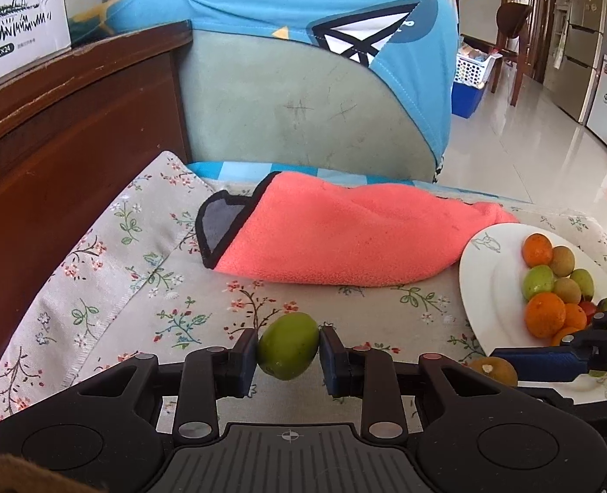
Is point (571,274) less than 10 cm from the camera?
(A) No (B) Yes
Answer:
(A)
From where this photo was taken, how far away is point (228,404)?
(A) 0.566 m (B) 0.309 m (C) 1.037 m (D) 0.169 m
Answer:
(D)
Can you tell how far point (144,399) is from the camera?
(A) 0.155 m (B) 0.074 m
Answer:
(B)
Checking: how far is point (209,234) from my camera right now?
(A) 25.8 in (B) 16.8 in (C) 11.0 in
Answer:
(C)
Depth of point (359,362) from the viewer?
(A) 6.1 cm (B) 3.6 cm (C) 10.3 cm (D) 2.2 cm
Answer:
(C)
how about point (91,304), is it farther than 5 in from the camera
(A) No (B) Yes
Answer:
(B)
